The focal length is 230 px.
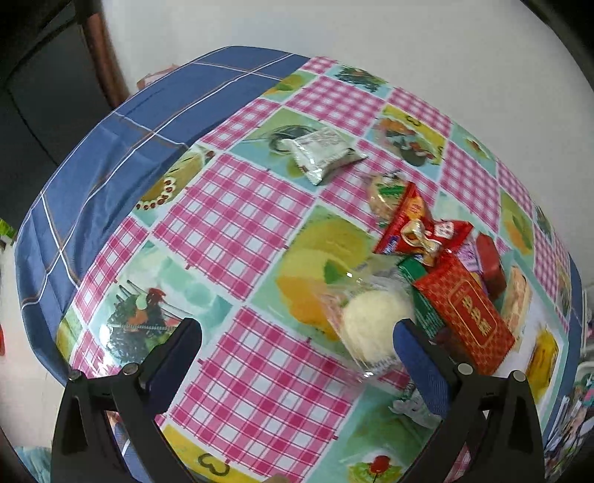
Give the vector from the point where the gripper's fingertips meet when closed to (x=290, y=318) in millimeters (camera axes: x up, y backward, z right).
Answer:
(-17, -52, -4)

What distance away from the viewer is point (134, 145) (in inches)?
9.50

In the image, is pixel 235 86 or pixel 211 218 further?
pixel 235 86

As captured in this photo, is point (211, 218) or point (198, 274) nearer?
point (198, 274)

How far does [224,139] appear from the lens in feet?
0.818

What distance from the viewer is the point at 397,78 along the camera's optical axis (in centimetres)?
30.7

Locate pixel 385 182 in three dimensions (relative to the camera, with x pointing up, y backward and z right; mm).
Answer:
(77, -219, 94)

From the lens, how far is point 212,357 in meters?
0.163

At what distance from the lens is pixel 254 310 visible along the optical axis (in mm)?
182

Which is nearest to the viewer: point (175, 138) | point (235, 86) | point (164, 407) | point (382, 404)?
point (164, 407)

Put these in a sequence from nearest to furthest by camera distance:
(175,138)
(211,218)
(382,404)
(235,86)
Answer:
1. (382,404)
2. (211,218)
3. (175,138)
4. (235,86)

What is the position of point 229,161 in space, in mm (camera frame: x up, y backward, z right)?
(107, -236, -75)

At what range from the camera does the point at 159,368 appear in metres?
0.064

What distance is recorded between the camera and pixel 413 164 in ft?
0.852

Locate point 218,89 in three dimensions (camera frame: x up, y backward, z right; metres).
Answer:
(0.285, -0.300, -0.134)

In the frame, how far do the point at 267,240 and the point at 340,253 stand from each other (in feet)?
0.223

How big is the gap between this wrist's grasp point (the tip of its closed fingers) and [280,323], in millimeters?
56

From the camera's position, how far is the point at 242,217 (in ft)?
0.699

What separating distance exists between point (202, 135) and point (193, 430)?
32.6cm

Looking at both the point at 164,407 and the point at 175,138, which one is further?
the point at 175,138

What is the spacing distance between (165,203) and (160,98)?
267mm

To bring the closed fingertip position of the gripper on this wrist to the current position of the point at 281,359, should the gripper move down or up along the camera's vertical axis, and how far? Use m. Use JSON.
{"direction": "down", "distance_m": 0.048}

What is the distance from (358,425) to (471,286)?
0.515ft

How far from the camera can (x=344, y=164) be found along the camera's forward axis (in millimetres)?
244

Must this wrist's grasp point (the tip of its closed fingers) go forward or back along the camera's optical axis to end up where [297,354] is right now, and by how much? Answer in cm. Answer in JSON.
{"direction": "forward", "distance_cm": 4.1}

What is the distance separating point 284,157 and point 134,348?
0.823 ft

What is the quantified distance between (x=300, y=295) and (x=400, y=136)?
0.268 m
